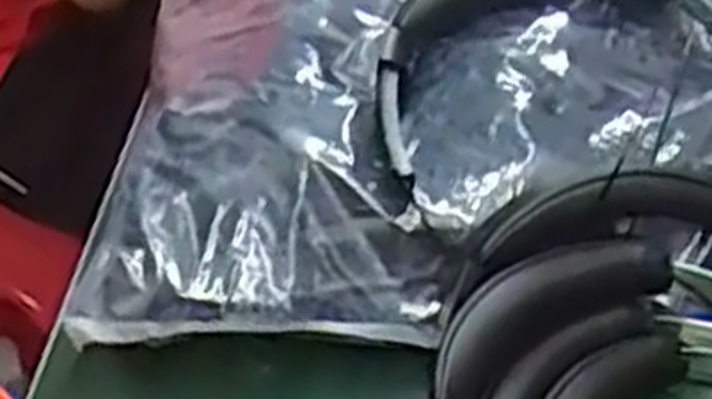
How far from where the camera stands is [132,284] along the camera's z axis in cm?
49.1

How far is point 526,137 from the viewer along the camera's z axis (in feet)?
1.652

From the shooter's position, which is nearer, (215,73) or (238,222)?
(238,222)

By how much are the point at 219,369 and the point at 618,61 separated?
0.200 meters

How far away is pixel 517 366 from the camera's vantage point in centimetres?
46.7

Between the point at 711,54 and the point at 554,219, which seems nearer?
the point at 554,219

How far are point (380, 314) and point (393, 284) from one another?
1.2 centimetres

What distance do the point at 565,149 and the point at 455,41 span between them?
0.064m

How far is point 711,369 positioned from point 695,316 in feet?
0.074

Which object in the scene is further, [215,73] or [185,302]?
[215,73]

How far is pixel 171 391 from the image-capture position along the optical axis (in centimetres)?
52.8

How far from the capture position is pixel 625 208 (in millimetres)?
476

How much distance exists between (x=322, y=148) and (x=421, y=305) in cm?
7.1

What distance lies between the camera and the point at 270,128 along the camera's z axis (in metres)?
0.510

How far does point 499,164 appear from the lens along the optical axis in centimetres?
49.4

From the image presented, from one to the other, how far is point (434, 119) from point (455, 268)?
0.061 meters

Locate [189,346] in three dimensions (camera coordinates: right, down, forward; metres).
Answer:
(-0.064, 0.057, 0.514)

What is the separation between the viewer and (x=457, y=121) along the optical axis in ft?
1.671

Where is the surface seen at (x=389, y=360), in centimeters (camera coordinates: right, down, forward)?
(1.3, 6.1, 49.8)

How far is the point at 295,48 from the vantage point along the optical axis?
524 millimetres

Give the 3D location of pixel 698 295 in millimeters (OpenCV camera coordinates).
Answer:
(129, 36, 489)
